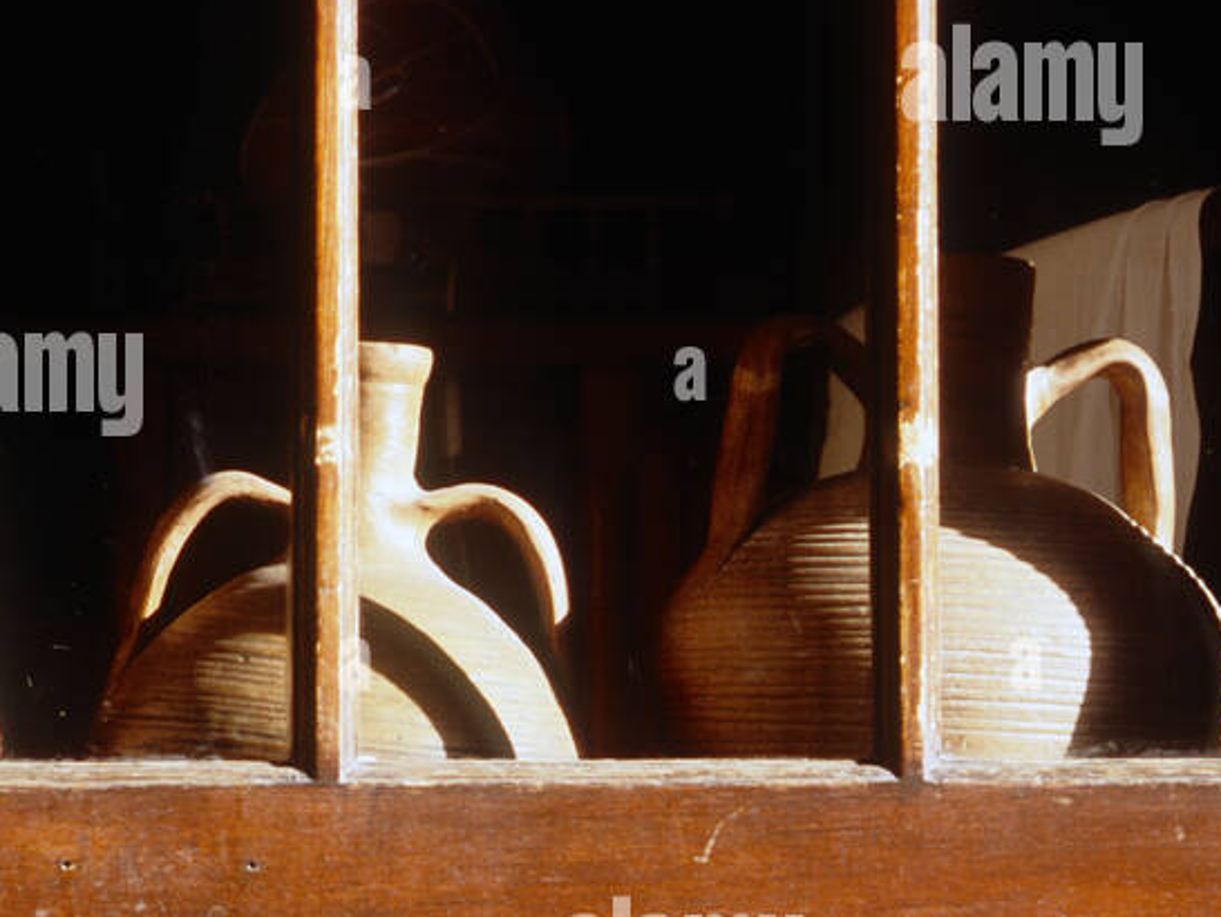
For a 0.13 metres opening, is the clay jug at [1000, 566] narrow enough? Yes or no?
no
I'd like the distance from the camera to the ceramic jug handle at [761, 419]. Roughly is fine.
Somewhere near 2.0 metres.
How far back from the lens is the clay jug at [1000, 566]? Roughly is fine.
Close to 1.8 metres.
